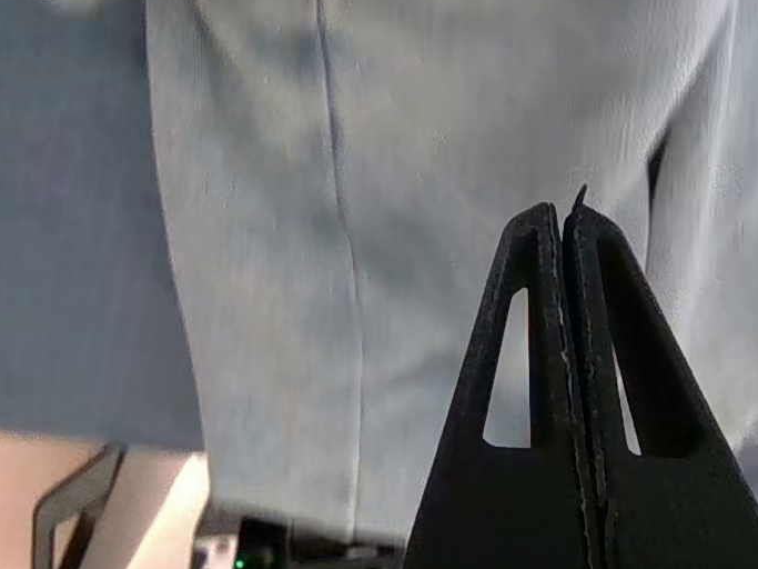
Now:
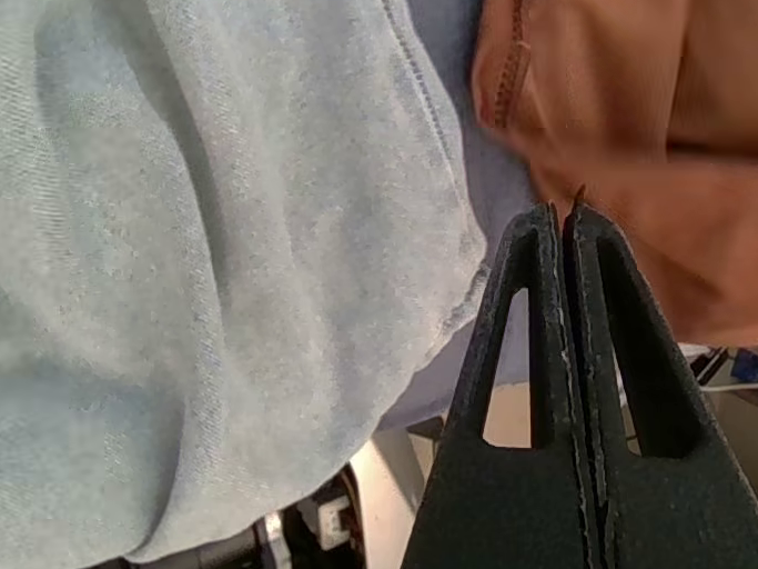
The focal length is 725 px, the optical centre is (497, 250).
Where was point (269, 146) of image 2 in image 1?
[721, 238]
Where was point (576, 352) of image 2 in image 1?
on the gripper
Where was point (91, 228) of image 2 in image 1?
hidden
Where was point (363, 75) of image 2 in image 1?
out of view
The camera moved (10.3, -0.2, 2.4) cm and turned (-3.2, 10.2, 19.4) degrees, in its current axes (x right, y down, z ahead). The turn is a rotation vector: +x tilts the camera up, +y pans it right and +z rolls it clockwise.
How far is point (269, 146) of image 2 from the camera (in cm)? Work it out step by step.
Same point in image 1: (721, 238)
Lens distortion: small
With the camera's turn undone = (721, 238) rotated by (3.2, -10.2, -19.4) degrees = (566, 149)
Shift in x = 566 - 269 = 297 px
Pixels from centre = 566 - 497 = 69 px
Depth = (focal length · move right - pixels from centre · move ahead) / shift = (725 · 10.3 - 69 · 2.4) / 297 = (7467.5 - 165.6) / 297 = 7301.9 / 297 = 24.6 cm
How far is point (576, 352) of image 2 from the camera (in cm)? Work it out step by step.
Same point in image 1: it moves with the camera, so can't triangulate
Depth ≈ 9.9 cm
